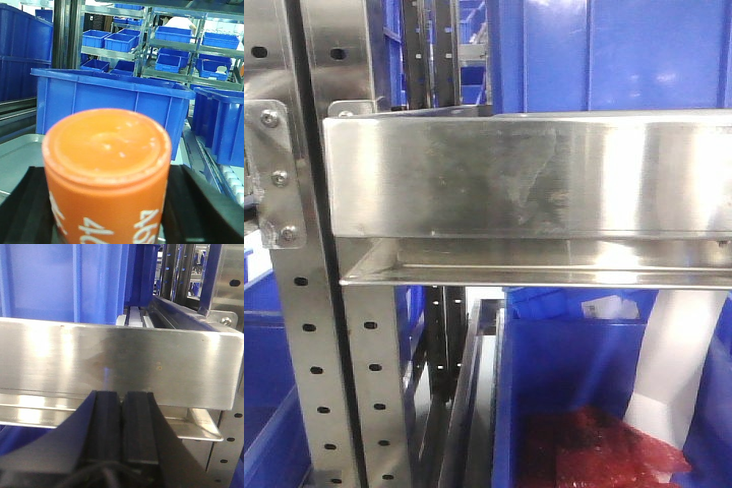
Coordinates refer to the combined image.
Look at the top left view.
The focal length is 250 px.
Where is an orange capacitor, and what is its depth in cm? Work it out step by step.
Position in the image: (107, 153)
Edge pixels: (45, 176), (168, 176)
Size in the image = 168 - 45 = 123 px
Physical size ≈ 4.1 cm
Depth = focal length × physical size / size in the image = 250 × 4.1 / 123 = 8.3 cm
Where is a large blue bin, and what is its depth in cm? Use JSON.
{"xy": [109, 97], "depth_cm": 54.9}
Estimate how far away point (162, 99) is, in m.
0.520
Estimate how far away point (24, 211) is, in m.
0.082
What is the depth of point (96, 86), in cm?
55.0
